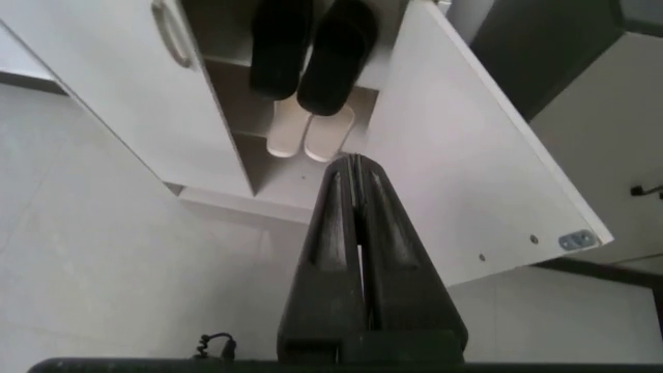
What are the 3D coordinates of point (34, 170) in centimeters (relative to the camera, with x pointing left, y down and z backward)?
(92.4, -4.6, -105.0)

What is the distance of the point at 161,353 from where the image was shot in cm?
88.4

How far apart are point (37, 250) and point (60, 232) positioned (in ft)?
0.244

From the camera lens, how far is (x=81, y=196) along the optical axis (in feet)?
3.351

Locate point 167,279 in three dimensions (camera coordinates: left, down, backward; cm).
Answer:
(45.6, 26.5, -94.6)

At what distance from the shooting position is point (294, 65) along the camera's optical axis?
50.7cm

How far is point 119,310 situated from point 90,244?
0.702 ft

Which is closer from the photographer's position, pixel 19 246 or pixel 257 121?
pixel 257 121

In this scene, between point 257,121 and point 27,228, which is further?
point 27,228

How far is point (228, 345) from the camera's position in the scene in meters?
0.882

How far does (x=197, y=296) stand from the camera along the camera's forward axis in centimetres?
93.5

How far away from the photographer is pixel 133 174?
104.6 centimetres

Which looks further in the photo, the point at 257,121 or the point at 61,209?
the point at 61,209

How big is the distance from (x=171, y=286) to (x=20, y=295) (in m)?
0.419

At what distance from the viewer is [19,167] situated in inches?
41.55

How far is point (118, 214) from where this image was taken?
1.001 m

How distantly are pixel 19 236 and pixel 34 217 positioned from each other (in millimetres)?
66
